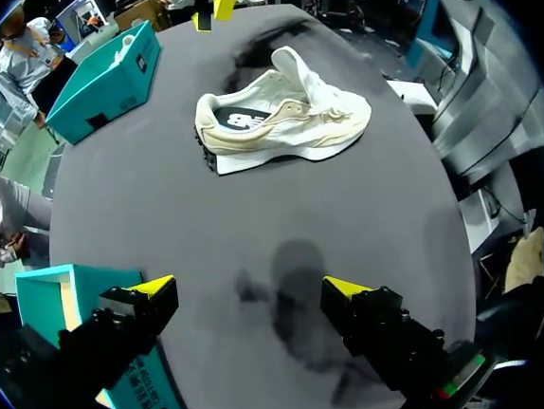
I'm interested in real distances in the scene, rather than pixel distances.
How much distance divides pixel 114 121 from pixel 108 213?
0.876 feet

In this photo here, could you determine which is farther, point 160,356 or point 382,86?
point 382,86

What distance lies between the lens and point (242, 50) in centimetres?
43.6

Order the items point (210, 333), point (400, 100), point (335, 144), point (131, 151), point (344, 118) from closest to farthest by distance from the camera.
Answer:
point (210, 333), point (344, 118), point (335, 144), point (131, 151), point (400, 100)

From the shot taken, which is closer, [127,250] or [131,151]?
[127,250]

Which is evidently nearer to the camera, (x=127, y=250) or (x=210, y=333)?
(x=210, y=333)

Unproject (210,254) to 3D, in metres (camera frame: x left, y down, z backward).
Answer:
(0.087, 0.072, -0.271)

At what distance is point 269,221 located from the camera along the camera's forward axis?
11.22 inches

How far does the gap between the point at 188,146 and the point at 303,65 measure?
0.243m

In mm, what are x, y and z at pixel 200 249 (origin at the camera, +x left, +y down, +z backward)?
(103, 65, -273)

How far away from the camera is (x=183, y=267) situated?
0.868ft

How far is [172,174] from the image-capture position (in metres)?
0.313

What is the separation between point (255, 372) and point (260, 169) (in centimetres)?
31.3

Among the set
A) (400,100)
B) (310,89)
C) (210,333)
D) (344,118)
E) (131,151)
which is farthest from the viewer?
(400,100)

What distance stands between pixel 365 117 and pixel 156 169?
0.371 m

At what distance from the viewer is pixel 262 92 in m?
0.267

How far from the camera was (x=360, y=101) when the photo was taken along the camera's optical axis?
0.281m

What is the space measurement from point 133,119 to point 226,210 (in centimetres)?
35.0

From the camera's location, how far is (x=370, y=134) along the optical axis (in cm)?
33.3

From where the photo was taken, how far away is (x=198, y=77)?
399mm

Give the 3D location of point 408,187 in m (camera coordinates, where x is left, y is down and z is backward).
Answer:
(-0.244, -0.031, -0.298)

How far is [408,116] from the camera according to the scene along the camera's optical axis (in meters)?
0.352

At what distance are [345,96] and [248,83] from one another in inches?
8.69
